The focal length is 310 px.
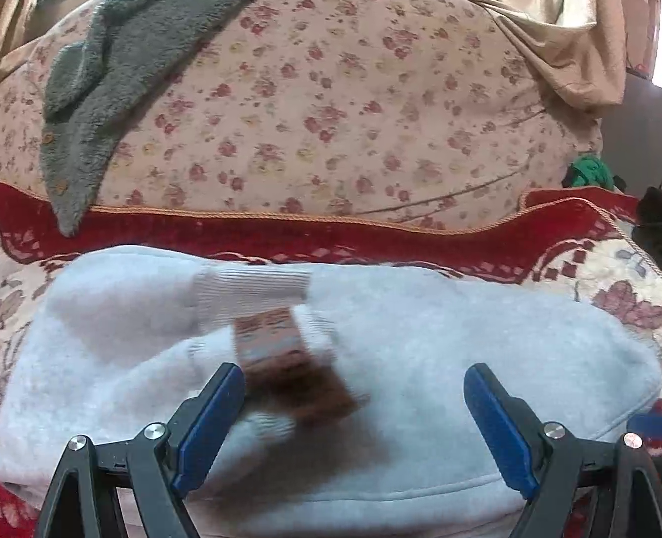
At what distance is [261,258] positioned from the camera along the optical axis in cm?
39.3

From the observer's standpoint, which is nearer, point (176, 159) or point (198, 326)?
point (198, 326)

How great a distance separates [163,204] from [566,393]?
54.4cm

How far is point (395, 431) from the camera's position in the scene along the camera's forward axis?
0.17 m

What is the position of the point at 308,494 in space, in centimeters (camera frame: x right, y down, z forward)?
(-1.4, 11.5, 12.6)

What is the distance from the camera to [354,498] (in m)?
0.13

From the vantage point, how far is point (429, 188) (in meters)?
0.48

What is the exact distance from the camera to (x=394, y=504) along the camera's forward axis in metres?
0.12

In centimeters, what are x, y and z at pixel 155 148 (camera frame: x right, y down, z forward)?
(-28.6, -19.6, 40.9)

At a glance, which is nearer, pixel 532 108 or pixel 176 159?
pixel 176 159

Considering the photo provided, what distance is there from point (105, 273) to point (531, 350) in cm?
32.3

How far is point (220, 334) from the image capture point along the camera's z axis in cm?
15.7

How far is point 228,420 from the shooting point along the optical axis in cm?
9.0

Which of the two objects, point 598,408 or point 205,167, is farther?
point 205,167

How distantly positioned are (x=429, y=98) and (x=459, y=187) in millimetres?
180

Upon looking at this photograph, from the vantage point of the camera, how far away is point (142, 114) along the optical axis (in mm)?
406

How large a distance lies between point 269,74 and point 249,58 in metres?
0.05

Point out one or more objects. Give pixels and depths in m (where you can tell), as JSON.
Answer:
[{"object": "ribbed cuff", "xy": [251, 286], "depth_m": 0.179}, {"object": "grey fleece garment", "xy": [106, 76]}, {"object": "red patterned blanket", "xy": [306, 234], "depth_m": 0.451}, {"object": "blurred brown tag", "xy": [296, 369], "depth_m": 0.139}, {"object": "floral quilt", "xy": [332, 95], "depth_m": 0.448}, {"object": "pale grey-blue fleece pants", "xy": [406, 359], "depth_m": 0.204}]
